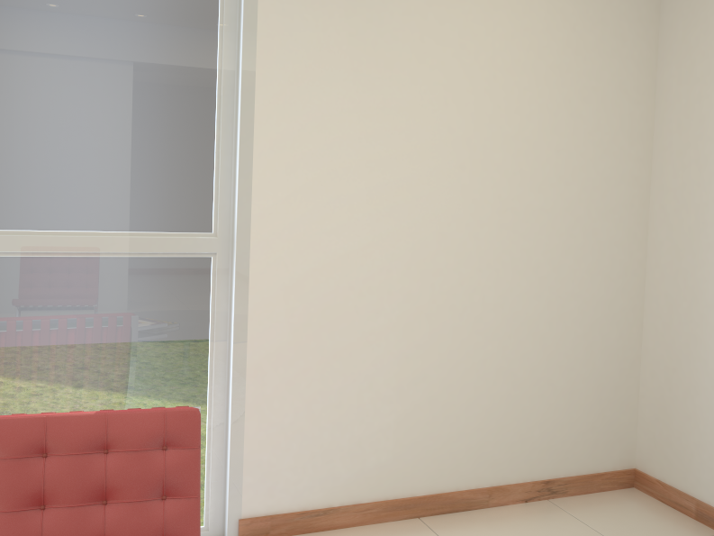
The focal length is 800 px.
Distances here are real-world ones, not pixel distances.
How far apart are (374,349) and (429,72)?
1241mm

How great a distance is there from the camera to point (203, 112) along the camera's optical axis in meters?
3.20

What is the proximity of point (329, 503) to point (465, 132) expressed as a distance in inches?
68.4

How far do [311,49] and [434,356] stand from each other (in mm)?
1455

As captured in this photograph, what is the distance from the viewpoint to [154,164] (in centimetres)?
315

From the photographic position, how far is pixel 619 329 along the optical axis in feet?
13.1

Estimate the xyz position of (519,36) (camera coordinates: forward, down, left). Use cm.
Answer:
(362, -107, -75)

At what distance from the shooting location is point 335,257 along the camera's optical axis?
3.40 metres

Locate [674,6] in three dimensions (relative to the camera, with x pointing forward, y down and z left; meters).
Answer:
(3.80, -1.28, -1.56)

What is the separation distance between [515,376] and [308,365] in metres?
1.04

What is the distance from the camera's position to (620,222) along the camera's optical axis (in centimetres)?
394

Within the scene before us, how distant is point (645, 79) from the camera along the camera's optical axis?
3.90 metres

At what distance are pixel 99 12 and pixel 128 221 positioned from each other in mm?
803

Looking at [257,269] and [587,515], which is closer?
[257,269]

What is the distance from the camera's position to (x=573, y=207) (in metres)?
3.82

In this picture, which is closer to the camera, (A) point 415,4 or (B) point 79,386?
(B) point 79,386

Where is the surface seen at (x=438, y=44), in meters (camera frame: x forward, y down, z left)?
(3.47, -0.99, -0.36)

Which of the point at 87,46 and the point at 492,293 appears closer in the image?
the point at 87,46

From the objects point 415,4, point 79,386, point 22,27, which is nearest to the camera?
point 22,27

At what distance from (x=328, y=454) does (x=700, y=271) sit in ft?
6.27

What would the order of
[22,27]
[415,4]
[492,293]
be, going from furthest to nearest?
[492,293]
[415,4]
[22,27]

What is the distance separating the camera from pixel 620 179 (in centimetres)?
391

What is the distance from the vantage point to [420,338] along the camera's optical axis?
3.59 m
